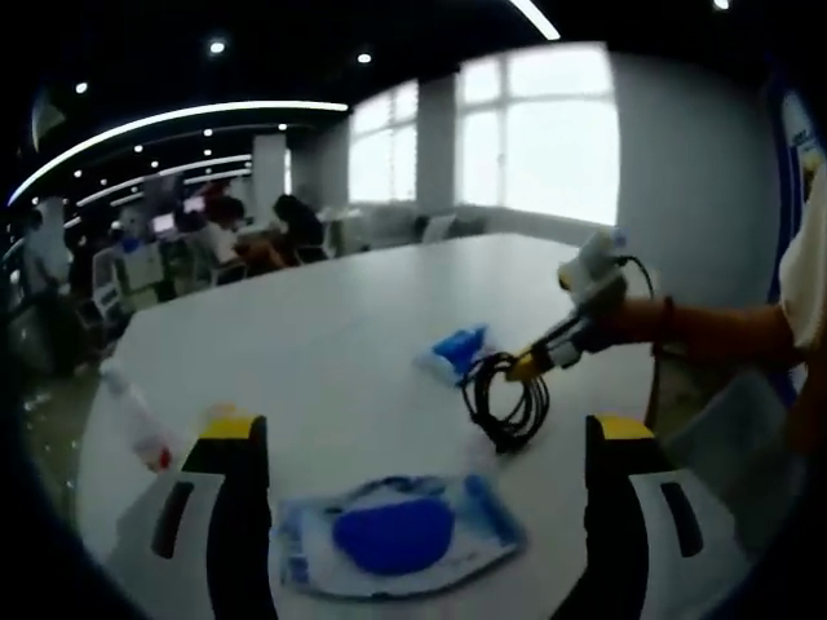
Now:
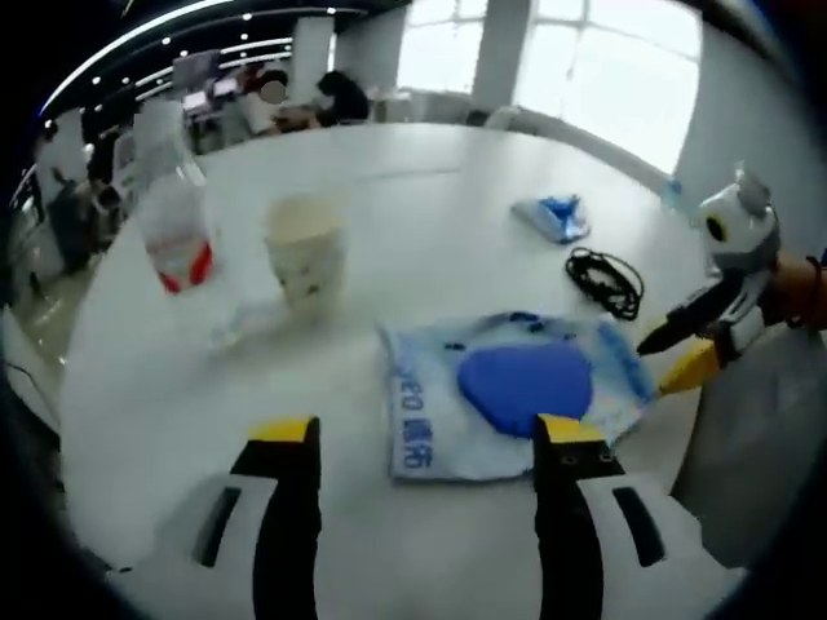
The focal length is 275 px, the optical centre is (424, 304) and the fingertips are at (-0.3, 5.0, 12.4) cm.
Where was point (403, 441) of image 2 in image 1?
[289, 568]
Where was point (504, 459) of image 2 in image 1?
[361, 586]
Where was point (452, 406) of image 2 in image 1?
[327, 550]
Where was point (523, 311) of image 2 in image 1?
[396, 476]
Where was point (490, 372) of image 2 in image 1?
[357, 529]
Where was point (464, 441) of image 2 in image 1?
[332, 572]
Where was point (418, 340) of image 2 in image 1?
[304, 508]
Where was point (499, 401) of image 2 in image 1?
[361, 549]
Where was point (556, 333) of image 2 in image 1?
[424, 491]
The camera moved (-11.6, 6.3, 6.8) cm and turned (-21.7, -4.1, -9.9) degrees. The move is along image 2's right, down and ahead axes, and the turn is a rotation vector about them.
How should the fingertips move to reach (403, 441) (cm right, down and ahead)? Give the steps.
Same point in image 1: (289, 568)
Lens distortion: too large to triangulate
Depth ≈ 12.6 cm
Right of the camera ≈ -1.1 cm
Down from the camera ≈ 6.9 cm
Offset = (right, down, depth) - fingertips = (-1.1, 6.9, 12.6) - (-0.3, 5.0, 12.4) = (-0.8, 1.9, 0.2) cm
Would closing now pinch that exact spot? no
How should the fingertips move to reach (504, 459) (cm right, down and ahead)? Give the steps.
Same point in image 1: (361, 586)
Lens distortion: too large to triangulate
Depth ≈ 13.1 cm
Right of the camera ≈ 4.4 cm
Down from the camera ≈ 8.6 cm
Offset = (right, down, depth) - fingertips = (4.4, 8.6, 13.1) - (-0.3, 5.0, 12.4) = (4.7, 3.6, 0.7) cm
Would closing now pinch that exact spot? no
